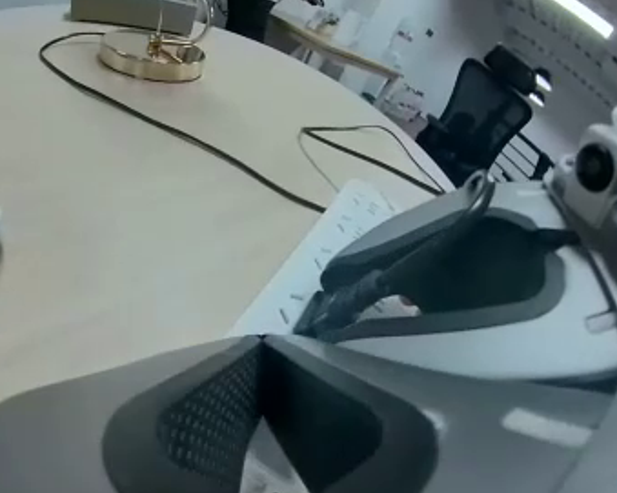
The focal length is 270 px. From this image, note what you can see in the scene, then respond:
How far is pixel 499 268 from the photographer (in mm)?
111

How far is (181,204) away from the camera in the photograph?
171mm

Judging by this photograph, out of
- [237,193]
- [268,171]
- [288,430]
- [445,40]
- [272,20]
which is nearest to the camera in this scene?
[288,430]

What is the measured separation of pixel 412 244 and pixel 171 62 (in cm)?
33.3

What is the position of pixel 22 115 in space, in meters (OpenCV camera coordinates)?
(-0.230, -0.100, 0.135)

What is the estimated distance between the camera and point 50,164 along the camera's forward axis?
131 mm

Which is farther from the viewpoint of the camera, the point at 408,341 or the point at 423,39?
the point at 423,39

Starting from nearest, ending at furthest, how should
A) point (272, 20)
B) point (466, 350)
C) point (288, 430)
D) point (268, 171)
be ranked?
1. point (466, 350)
2. point (288, 430)
3. point (268, 171)
4. point (272, 20)

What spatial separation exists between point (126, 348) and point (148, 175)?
0.122 metres

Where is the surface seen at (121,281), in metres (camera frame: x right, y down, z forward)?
(-0.094, 0.020, 0.121)

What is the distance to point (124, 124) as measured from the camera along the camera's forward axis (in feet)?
0.617

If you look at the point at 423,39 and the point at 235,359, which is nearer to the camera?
the point at 235,359

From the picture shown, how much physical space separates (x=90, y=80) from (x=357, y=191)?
29.6 cm

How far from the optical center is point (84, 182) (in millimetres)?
139

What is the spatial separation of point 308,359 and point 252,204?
0.139m

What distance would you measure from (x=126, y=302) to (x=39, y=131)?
0.162m

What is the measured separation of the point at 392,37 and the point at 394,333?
138.75 inches

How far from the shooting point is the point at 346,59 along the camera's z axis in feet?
4.260

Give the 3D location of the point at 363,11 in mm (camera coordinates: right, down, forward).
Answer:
(573, -2105, 1976)

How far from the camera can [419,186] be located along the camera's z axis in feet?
1.264

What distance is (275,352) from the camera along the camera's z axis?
0.103 metres

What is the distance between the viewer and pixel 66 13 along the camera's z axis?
10.75 inches

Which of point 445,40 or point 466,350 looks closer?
point 466,350
